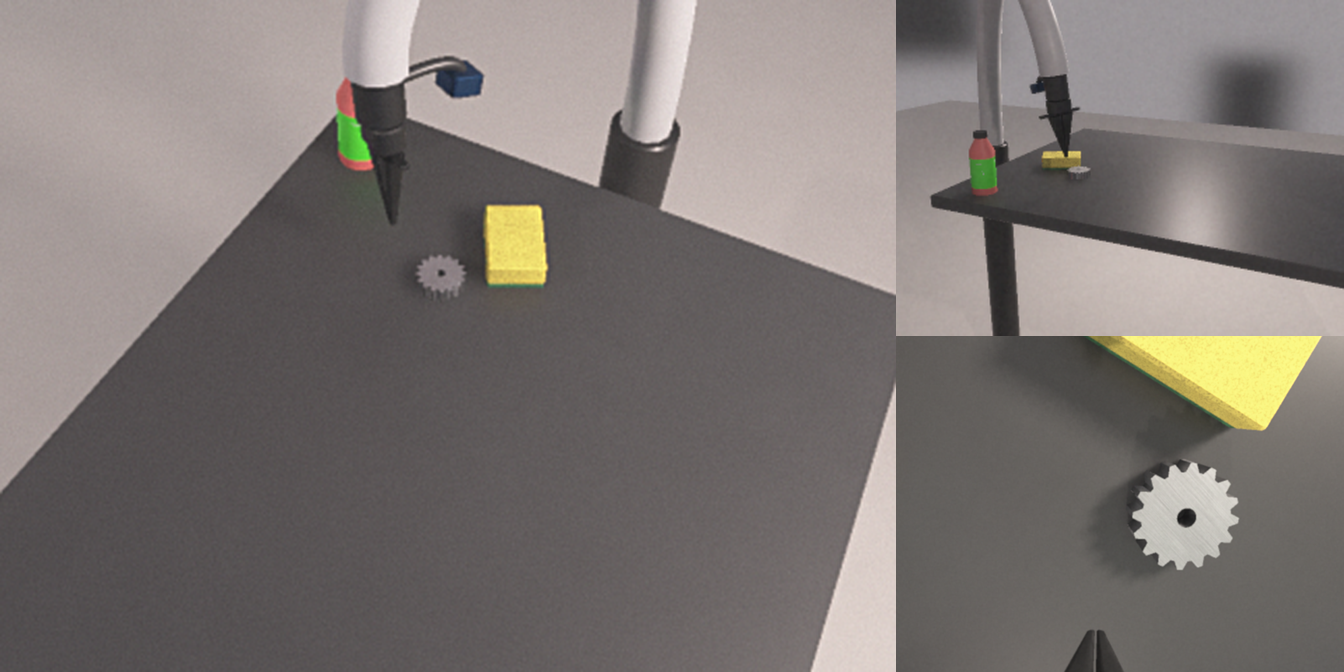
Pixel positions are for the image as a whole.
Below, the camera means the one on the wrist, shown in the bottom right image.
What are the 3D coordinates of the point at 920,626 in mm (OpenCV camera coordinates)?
(-106, 65, 209)

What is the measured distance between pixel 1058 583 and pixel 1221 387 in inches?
5.11

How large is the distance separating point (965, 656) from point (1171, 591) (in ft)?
0.392

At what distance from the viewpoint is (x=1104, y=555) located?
218 millimetres

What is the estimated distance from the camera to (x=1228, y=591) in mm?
237

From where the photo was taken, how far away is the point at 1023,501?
20.4 centimetres

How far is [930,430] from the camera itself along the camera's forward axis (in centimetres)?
18.8

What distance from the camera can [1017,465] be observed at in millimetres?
199

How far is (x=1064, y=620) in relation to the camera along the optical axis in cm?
22.3

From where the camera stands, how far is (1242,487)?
22.4cm

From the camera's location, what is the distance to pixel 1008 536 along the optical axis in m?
0.206

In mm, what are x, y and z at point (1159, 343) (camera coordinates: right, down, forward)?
(17, -68, 166)

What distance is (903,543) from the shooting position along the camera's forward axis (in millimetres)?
198

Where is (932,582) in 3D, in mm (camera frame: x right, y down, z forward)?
(-98, 41, 205)

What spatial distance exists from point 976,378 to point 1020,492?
59 mm
